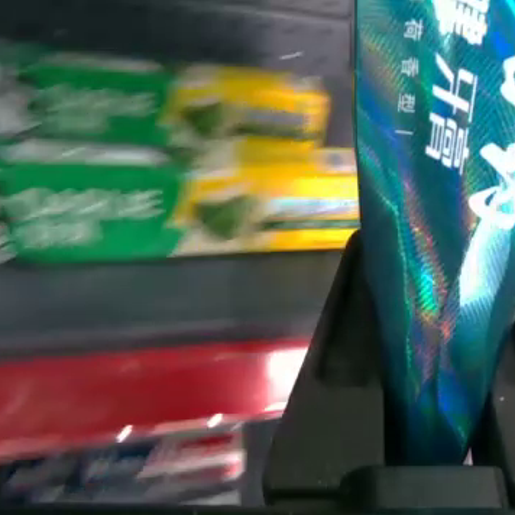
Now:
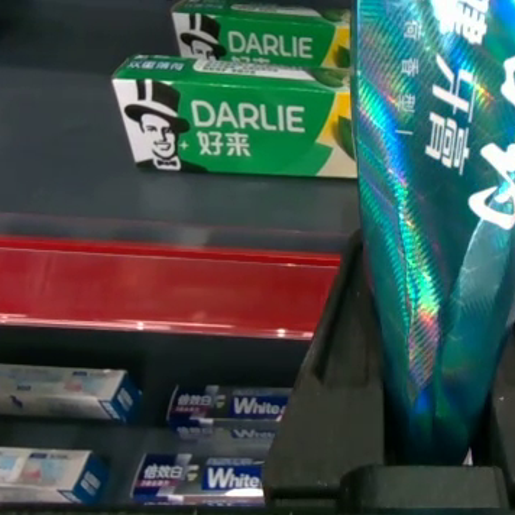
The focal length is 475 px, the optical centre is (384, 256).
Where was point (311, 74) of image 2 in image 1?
[162, 155]
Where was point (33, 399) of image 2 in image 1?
out of view
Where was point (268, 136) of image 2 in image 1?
[118, 220]
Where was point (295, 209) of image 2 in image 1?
[157, 294]
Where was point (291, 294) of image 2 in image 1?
[163, 386]
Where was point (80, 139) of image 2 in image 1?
out of view
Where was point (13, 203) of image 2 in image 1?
out of view
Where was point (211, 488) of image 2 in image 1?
out of view
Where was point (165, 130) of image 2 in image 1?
out of view
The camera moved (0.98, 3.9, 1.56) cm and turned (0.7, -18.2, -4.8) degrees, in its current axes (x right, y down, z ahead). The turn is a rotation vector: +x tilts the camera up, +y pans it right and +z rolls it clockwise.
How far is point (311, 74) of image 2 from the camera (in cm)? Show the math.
Same point in image 1: (162, 155)
Lens distortion: small
Without the rotation = (162, 155) rotated by (-0.7, 18.2, 4.8) degrees = (335, 159)
Shift in y = 159 - 74 = 85 px
Pixels from centre = 159 - 256 = -97 px
Depth = (focal length * move down - pixels from centre * move ahead) / shift = (475 * 3.9 - (-97) * 1.56) / 85 = (1852.5 - (-151.32)) / 85 = 2003.82 / 85 = 23.6 cm
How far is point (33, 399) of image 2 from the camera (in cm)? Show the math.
Same point in image 1: out of view, so can't triangulate
Estimated depth ~ 56.1 cm
